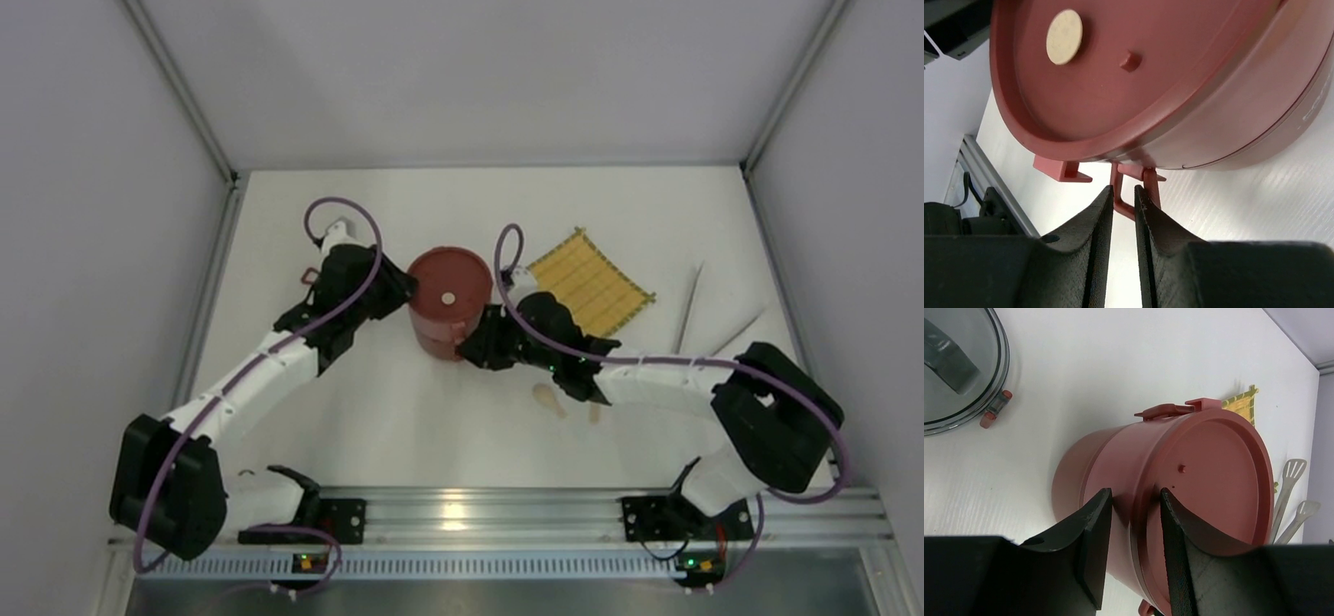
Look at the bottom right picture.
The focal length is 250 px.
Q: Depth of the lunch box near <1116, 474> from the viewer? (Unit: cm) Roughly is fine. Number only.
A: 15
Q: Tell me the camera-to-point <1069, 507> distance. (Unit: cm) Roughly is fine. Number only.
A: 22
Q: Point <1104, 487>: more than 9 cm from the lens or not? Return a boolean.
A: true
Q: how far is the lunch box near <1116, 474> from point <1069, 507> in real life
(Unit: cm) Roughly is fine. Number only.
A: 9
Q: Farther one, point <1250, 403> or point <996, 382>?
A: point <1250, 403>
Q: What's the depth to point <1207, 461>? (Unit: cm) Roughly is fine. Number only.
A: 17
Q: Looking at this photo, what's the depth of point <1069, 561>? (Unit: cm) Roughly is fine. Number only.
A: 6
